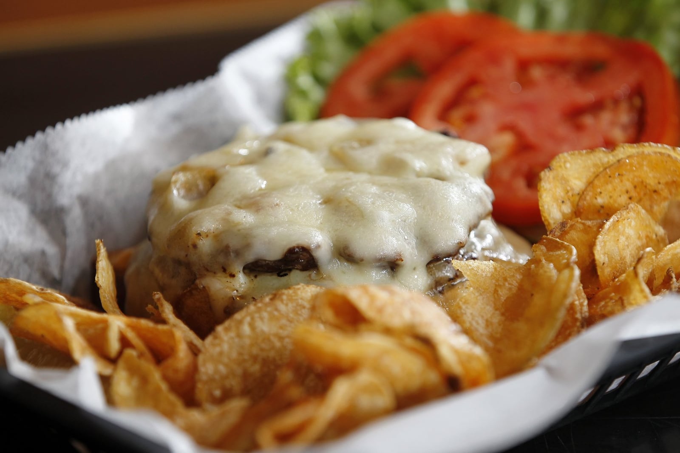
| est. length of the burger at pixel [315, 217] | 9.2 cm |
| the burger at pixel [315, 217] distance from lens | 25.9 cm |
